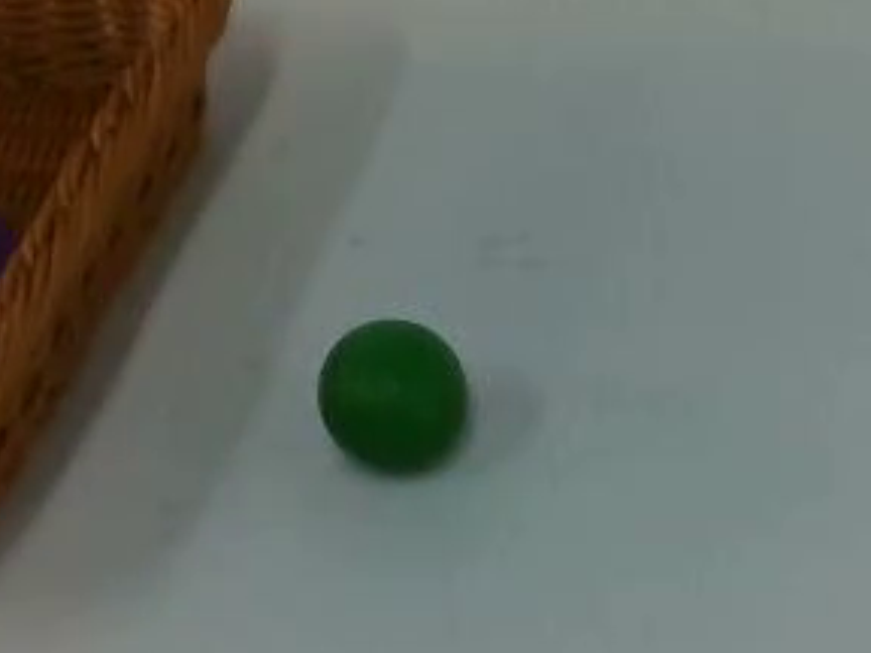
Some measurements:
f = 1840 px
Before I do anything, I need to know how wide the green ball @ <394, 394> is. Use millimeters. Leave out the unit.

43

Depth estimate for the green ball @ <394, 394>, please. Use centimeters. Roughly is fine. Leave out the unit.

52

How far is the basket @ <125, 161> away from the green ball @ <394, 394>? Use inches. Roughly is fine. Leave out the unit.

5

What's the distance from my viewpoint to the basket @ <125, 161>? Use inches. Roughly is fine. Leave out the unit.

23

